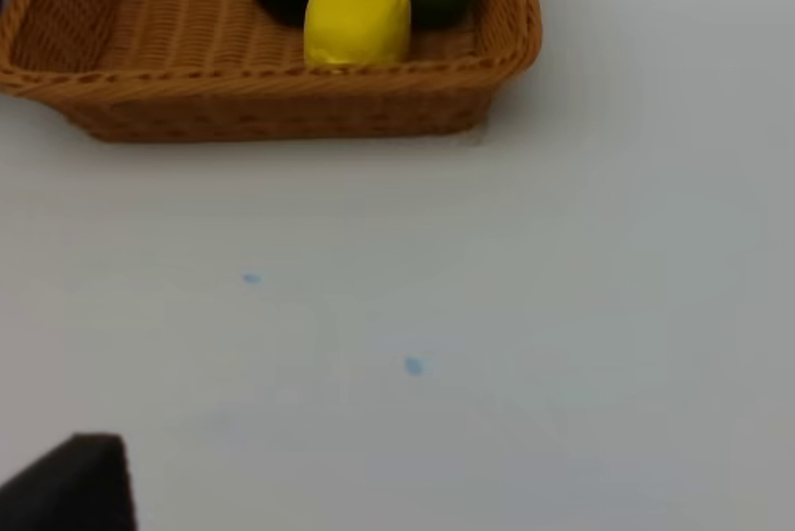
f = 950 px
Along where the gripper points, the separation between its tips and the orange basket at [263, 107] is 39.3 cm.
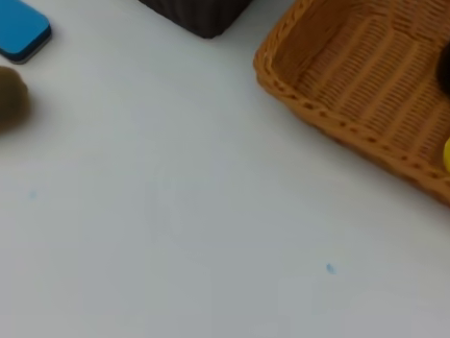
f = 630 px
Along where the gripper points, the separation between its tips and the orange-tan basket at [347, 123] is 35.9 cm.
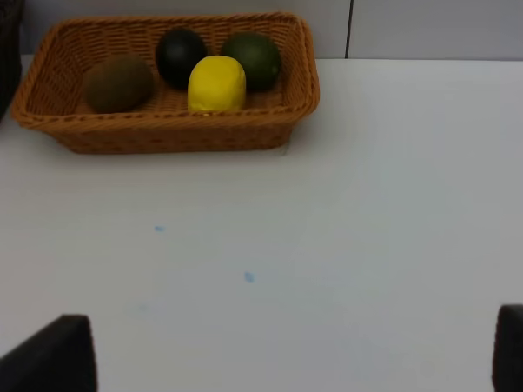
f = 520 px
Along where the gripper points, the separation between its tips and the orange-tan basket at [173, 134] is 39.4 cm.
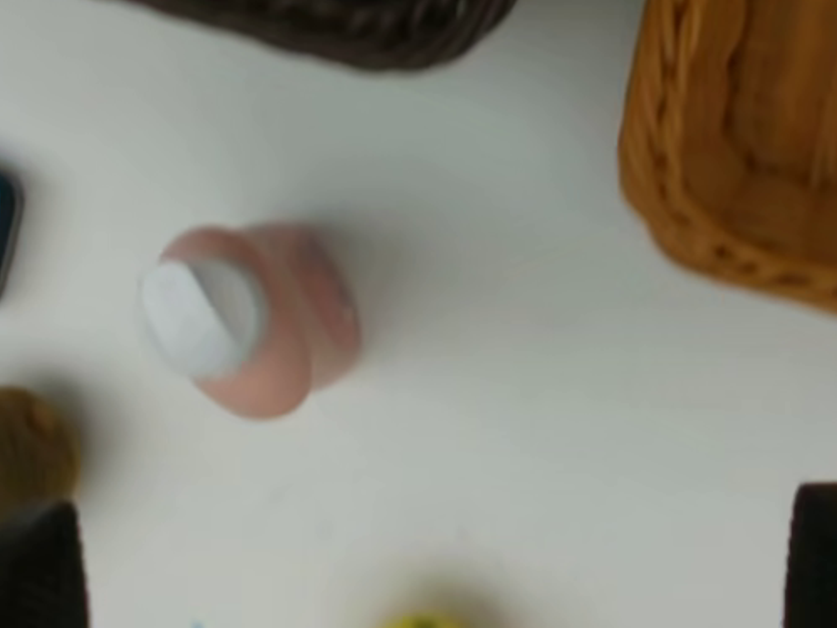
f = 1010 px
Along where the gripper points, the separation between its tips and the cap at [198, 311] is 10.7 cm.
